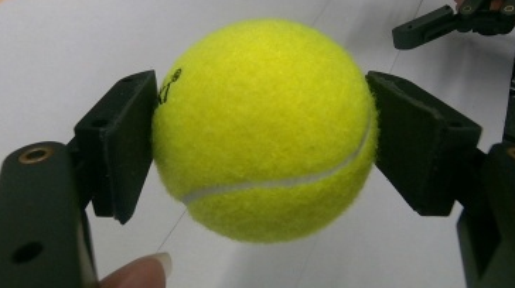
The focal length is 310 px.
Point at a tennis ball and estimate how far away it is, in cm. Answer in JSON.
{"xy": [266, 130], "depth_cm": 8.0}
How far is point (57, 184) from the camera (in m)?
0.064
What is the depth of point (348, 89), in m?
0.087
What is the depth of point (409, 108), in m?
0.088
